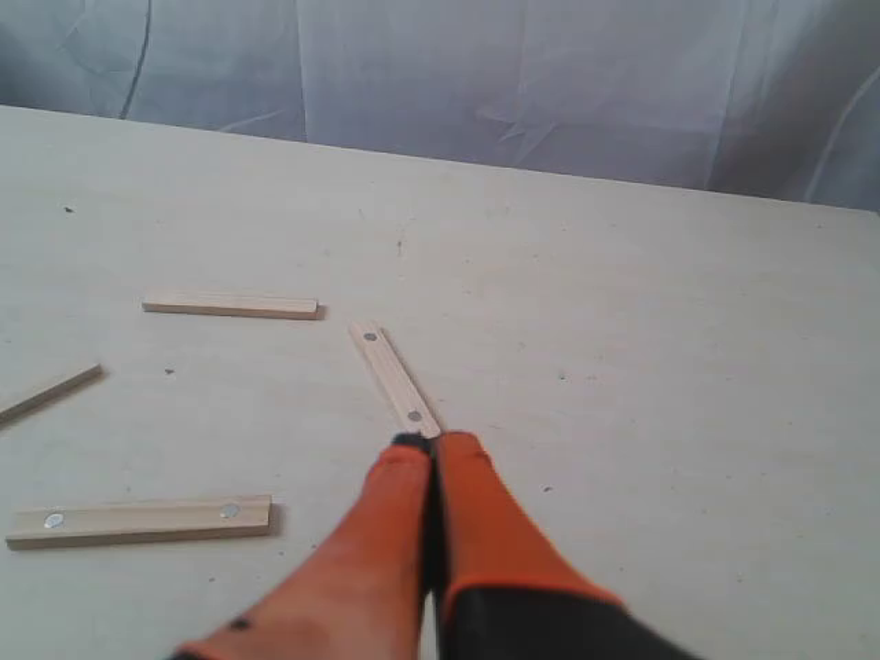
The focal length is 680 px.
Which one are the fingertips closer to: the plain stick at (230, 307) or the slanted dotted stick at (395, 378)?
the slanted dotted stick
